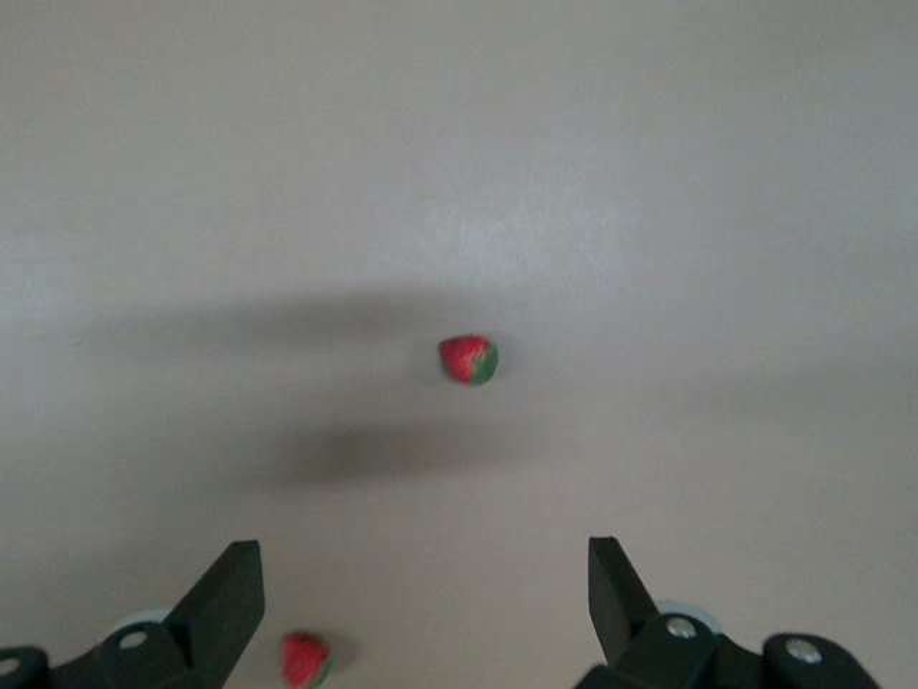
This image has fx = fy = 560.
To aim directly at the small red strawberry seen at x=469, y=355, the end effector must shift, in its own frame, up.
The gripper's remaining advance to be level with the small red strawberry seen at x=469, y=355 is 18.5 cm.
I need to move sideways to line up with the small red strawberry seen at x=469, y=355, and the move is 1.7 cm to the right.
